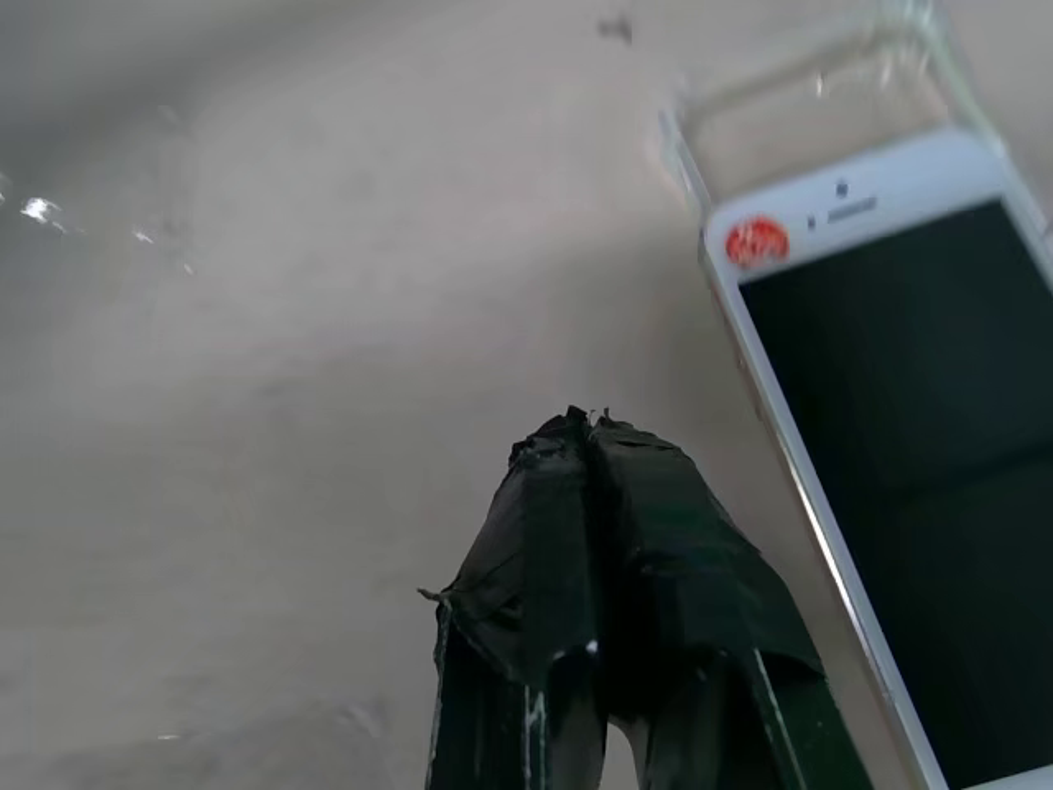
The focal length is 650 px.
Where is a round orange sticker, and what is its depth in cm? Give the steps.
Location: (759, 242)
Opposite edges: (728, 251), (786, 232)
Size in the image = sqrt((786 - 728)^2 + (251 - 232)^2) = 61 px
Physical size ≈ 1.2 cm
Distance = focal length * physical size / size in the image = 650 * 1.2 / 61 = 12.8 cm
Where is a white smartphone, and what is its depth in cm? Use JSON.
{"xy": [882, 280], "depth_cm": 12.4}
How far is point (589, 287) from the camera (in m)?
0.14
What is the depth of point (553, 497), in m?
0.07
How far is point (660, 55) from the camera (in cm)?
14.5
